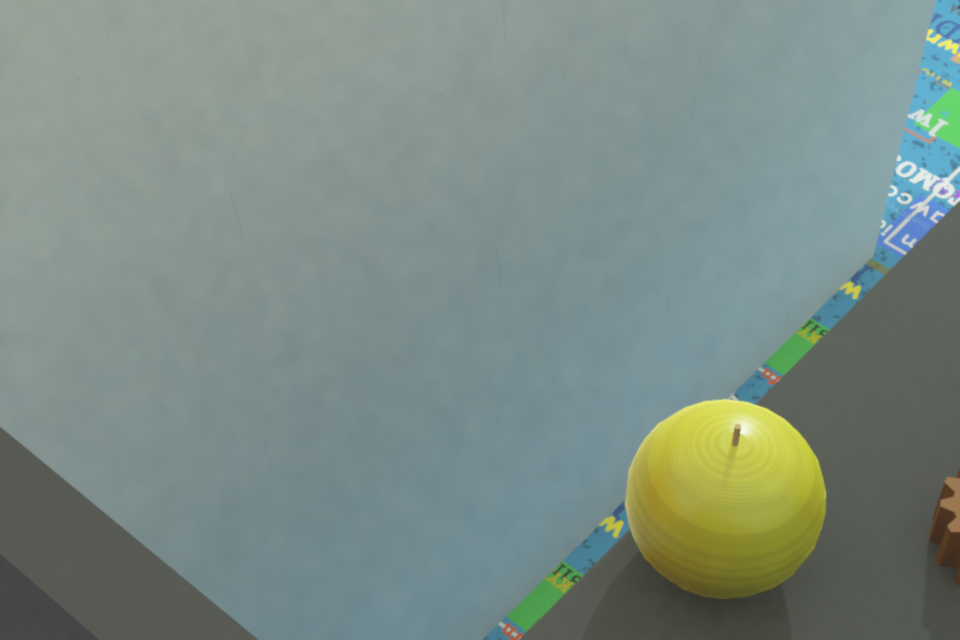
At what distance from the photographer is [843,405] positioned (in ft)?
2.54

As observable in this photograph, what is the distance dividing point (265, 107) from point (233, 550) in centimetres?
35.4

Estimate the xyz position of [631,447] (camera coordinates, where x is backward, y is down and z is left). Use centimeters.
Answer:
(-172.4, 11.6, -13.8)

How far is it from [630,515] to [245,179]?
40.9cm

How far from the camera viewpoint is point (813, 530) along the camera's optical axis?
68.3 cm

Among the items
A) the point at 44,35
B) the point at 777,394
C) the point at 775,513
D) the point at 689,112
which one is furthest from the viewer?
the point at 689,112

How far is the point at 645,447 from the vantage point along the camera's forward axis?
695 mm

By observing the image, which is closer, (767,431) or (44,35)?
(767,431)

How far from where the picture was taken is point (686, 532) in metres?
0.67

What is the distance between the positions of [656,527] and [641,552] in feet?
0.08

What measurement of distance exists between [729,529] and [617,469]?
1062 millimetres

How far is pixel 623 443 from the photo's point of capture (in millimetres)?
1703

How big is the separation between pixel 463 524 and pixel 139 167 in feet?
2.08

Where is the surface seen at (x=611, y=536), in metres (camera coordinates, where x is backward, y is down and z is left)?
(-1.758, 0.202, -0.122)

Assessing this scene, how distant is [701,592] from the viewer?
689 mm

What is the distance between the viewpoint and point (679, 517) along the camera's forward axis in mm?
672

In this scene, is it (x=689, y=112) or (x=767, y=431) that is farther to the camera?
(x=689, y=112)

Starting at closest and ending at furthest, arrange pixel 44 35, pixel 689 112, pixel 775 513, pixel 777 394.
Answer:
1. pixel 775 513
2. pixel 777 394
3. pixel 44 35
4. pixel 689 112

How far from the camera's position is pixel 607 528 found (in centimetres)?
176.4

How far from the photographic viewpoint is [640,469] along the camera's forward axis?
690mm

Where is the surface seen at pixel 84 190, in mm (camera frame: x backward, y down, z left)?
(-927, -64, 194)

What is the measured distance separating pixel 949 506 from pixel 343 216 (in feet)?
1.66
